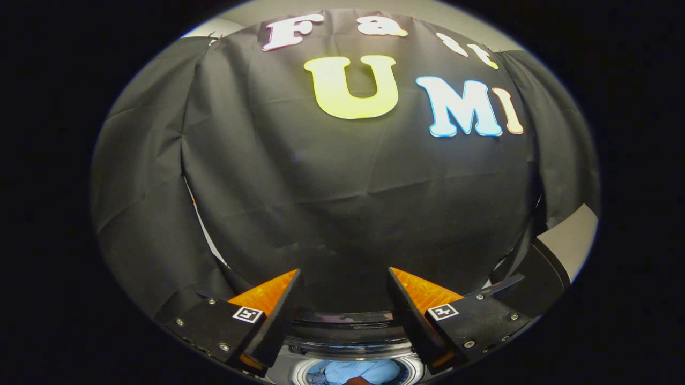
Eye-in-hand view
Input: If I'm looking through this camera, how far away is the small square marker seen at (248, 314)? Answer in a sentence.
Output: Seen from the camera, the small square marker seen at (248, 314) lies at a depth of 5.8 cm.
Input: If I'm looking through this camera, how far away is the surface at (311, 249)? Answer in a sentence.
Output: Seen from the camera, the surface at (311, 249) lies at a depth of 60.5 cm.
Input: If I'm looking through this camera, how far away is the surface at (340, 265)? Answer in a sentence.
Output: Seen from the camera, the surface at (340, 265) lies at a depth of 64.1 cm.
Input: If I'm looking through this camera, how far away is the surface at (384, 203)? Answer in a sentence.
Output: Seen from the camera, the surface at (384, 203) lies at a depth of 59.9 cm.
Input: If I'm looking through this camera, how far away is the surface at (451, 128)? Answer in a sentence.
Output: Seen from the camera, the surface at (451, 128) lies at a depth of 53.3 cm.
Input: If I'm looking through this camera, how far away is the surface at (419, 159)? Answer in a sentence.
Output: Seen from the camera, the surface at (419, 159) lies at a depth of 57.2 cm.
